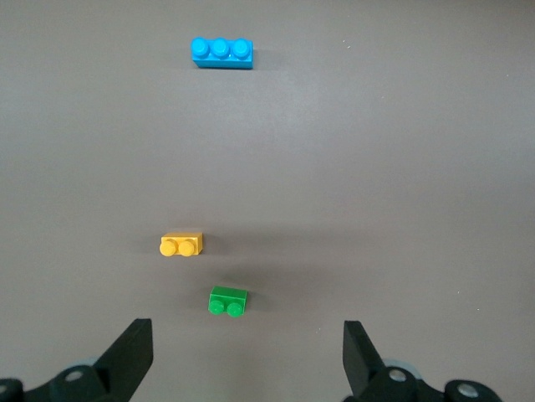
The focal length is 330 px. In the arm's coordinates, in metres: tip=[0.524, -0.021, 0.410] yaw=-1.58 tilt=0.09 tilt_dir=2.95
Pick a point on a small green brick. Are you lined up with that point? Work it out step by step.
Small green brick: pixel (226, 302)
Spot straight below the gripper: (267, 199)
Offset right in the picture ≈ -0.072 m
Offset up in the picture ≈ -0.168 m
Picture right, in the arm's axes = (cos(yaw), sin(yaw)) = (cos(-1.58), sin(-1.58)) = (-0.009, -1.000)
Picture up, in the arm's axes = (-sin(yaw), cos(yaw)) = (1.000, -0.009)
Move = offset right × picture right + offset up × picture up = -0.072 × (-0.009, -1.000) + (-0.168) × (1.000, -0.009) = (-0.167, 0.074) m
Goal = tip + move = (0.524, -0.021) + (-0.167, 0.074) = (0.357, 0.053) m
Distance to move = √((-0.167)² + 0.074²) = 0.183 m
Lined up (within 0.02 m)? 0.183 ≥ 0.02, so no
